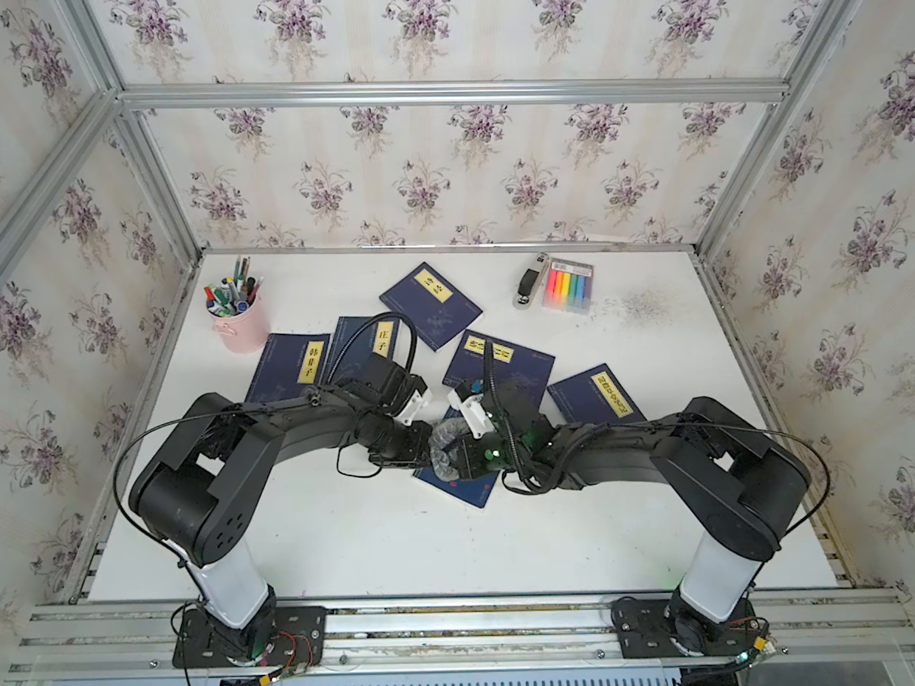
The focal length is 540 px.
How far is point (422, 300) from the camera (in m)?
1.128
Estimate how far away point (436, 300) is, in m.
1.128
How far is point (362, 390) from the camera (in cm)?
76.9
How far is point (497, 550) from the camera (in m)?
0.828
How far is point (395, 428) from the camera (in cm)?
81.2
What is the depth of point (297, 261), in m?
1.276
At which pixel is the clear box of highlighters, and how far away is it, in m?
(569, 285), 1.158 m
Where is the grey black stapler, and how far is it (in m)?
(529, 288), 1.113 m
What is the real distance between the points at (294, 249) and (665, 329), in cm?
84.2
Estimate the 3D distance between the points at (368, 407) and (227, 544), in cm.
25.8
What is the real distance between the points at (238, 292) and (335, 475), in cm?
41.7
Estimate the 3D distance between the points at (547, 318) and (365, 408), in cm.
54.1
